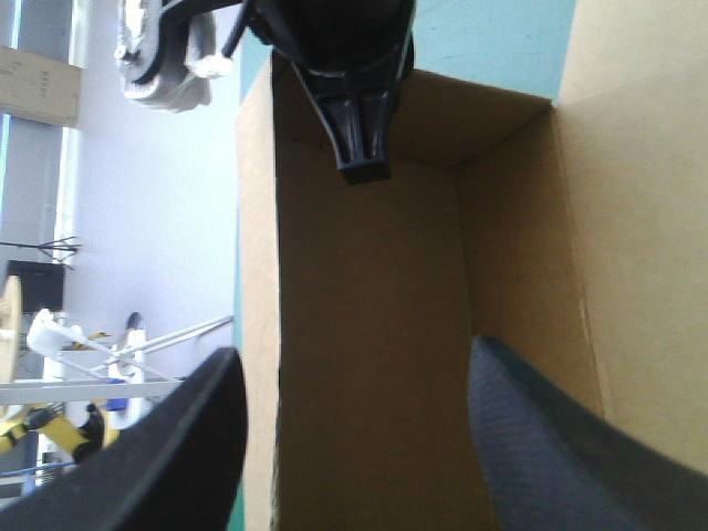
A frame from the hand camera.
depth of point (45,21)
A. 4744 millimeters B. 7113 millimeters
A.
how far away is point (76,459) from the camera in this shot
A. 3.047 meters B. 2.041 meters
A.
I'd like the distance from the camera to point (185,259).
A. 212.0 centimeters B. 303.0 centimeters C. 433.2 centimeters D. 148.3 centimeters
B.
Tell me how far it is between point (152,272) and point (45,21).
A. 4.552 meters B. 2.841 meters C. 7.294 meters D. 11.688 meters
B.
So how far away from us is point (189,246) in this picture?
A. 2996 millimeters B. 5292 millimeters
A.
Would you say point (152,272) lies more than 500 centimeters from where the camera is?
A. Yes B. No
B.
